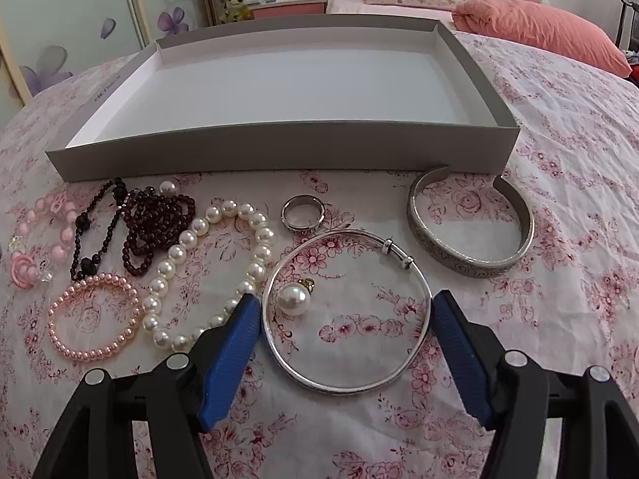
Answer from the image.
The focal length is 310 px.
Q: To bring the wide silver cuff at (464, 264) toward the pearl pendant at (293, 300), should the gripper drag it leftward in the image?
A: yes
Q: Which way would a fan aimed from the pearl pendant at the wide silver cuff push the air, right or left as seen by the camera?
A: right
